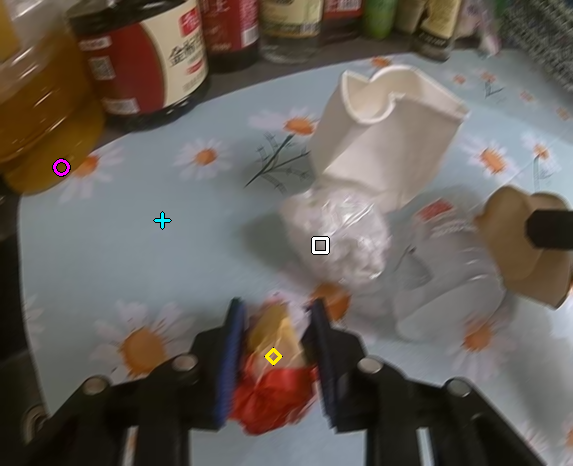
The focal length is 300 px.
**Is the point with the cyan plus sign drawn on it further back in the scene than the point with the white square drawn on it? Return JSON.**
{"answer": true}

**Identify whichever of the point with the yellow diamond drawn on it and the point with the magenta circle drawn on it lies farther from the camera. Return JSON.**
{"answer": "point with the magenta circle drawn on it"}

